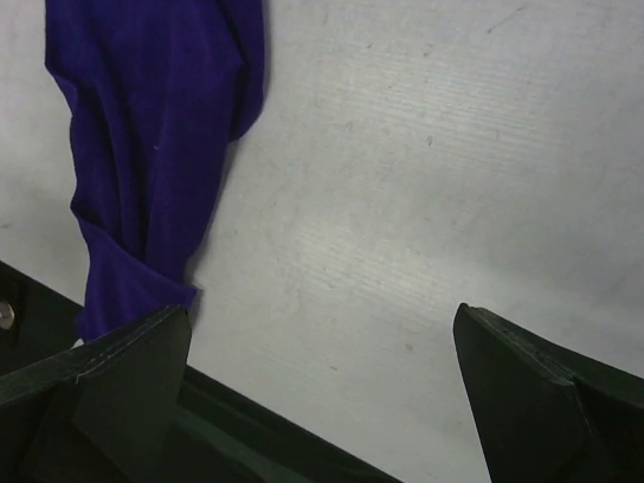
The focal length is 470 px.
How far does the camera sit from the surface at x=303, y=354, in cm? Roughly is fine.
Approximately 34 cm
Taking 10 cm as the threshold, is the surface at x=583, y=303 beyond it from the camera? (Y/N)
Y
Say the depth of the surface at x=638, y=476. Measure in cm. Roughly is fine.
Approximately 6 cm
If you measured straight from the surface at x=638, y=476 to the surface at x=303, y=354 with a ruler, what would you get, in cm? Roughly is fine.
Approximately 29 cm
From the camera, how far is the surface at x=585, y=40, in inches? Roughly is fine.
Approximately 10 in
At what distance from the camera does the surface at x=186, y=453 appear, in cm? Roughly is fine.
Approximately 39 cm
